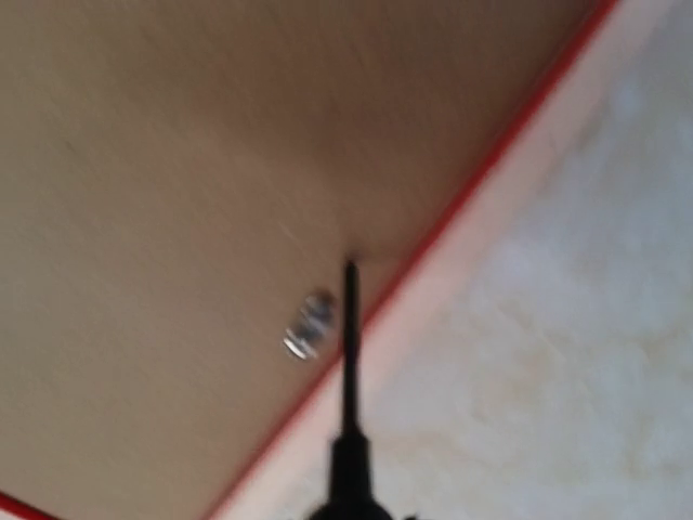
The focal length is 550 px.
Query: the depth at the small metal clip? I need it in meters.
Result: roughly 0.176 m
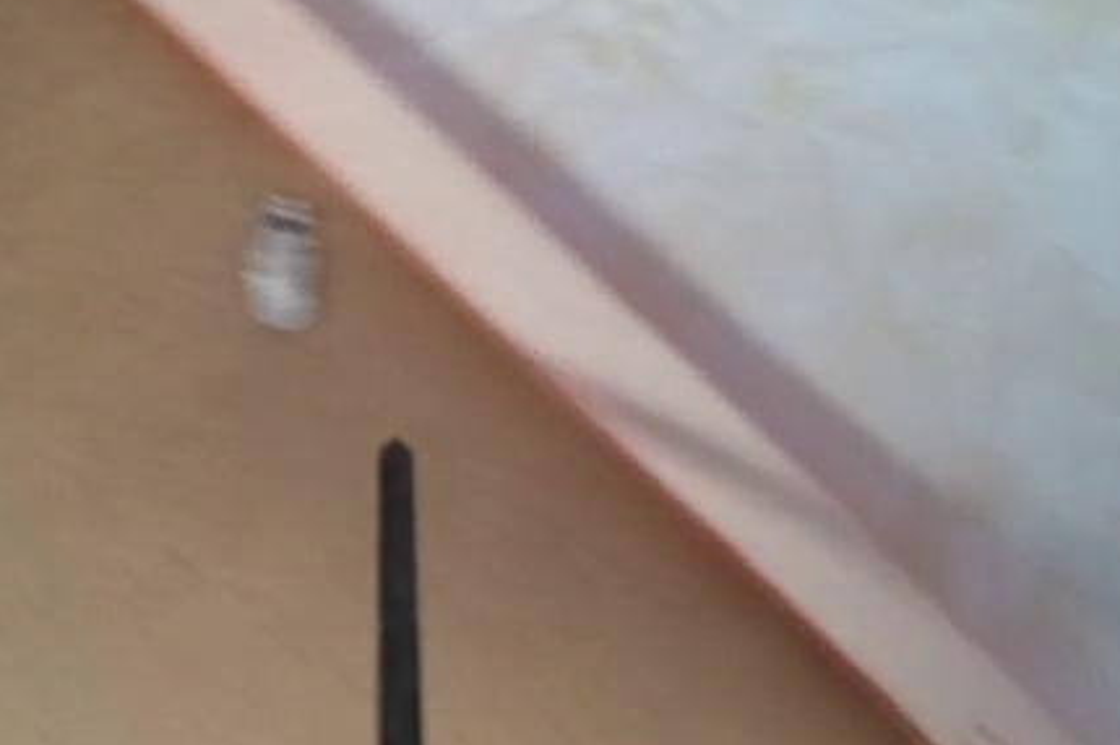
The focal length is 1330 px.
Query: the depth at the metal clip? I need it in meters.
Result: roughly 0.214 m
